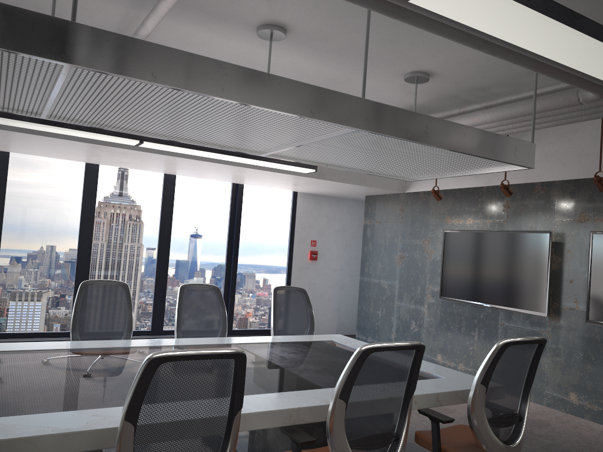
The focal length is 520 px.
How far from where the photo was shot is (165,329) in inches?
321

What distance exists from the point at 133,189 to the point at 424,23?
19.9 ft

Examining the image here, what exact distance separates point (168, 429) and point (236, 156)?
12.5 feet

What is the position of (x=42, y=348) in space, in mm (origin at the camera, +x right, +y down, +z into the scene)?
(-1767, 833, 3558)

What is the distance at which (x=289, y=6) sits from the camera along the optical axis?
12.8ft

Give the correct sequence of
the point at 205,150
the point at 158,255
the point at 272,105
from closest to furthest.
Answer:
the point at 272,105 < the point at 205,150 < the point at 158,255

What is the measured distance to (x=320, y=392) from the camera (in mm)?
2963

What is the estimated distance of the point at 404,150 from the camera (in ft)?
12.4

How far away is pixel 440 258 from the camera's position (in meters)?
7.35

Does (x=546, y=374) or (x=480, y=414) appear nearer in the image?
(x=480, y=414)

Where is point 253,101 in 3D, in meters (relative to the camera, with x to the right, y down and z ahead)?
(-0.25, -0.66, 2.77)

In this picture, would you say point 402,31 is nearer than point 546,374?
Yes

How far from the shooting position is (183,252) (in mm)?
8303

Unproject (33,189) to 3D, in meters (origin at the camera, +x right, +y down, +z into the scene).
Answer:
(-3.70, -0.51, 7.22)

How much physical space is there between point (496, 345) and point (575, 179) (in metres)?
3.70

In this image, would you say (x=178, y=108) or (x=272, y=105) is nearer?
(x=272, y=105)

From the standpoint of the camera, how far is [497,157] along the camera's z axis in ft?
12.4

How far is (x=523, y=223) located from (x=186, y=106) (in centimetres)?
471

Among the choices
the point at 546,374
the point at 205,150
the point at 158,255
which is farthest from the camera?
the point at 158,255

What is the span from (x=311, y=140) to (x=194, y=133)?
84 cm

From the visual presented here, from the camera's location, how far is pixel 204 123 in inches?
132

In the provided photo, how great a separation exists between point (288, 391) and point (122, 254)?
556 cm

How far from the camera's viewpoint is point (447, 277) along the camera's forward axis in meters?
7.05
